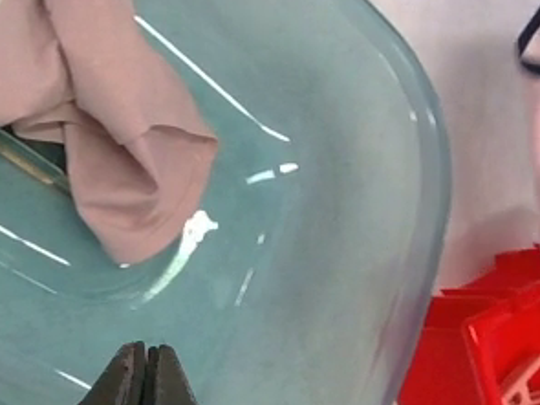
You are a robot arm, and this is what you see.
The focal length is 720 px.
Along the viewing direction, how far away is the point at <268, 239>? 39.4 centimetres
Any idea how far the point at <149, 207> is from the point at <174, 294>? 6.2 centimetres
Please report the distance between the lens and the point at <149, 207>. 31.3 centimetres
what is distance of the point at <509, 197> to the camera 51.4 centimetres
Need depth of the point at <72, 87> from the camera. 29.2 centimetres
